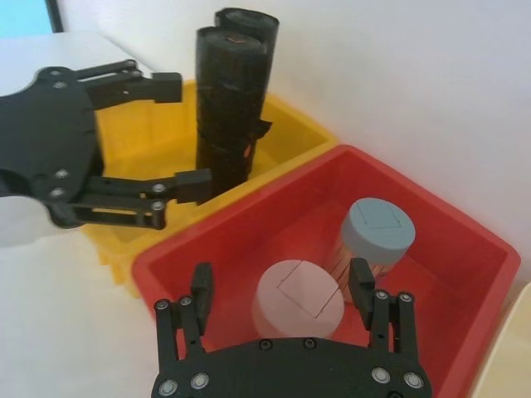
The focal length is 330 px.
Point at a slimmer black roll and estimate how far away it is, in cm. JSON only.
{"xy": [231, 58], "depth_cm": 21.6}
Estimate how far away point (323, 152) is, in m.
0.31
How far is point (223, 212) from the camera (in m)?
0.23
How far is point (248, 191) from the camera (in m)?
0.26
